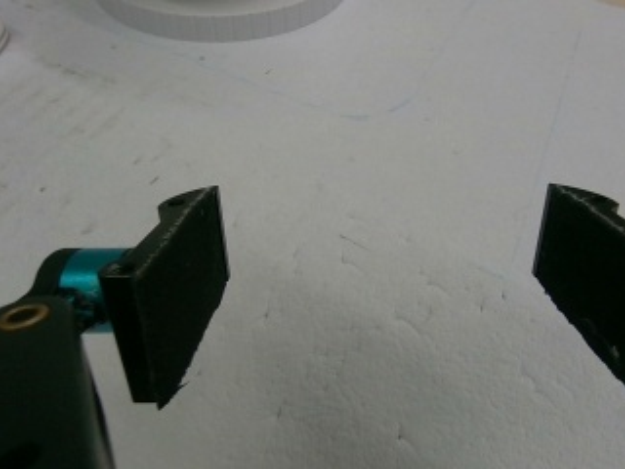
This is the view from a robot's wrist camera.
Operator: distance camera pixel 444,153
(Unit: mm)
Robot: Around 192 millimeters.
Operator: how far away is pixel 141,280 from the camera in this shot
(Unit: mm)
Robot: Around 73 millimeters.
Operator: does pixel 446,94 exceed 400 millimeters in distance from the camera
Reply YES or NO.
Robot: NO.
